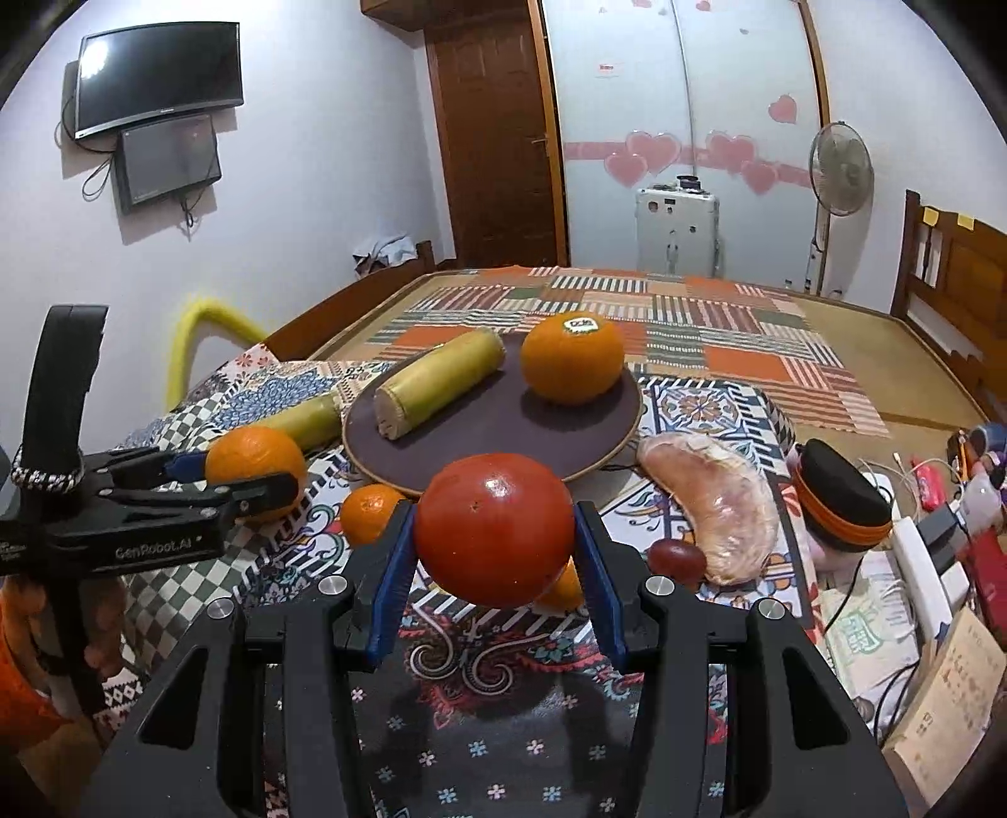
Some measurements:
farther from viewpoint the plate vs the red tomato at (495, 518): the plate
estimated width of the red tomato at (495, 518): 5cm
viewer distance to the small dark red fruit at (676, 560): 15cm
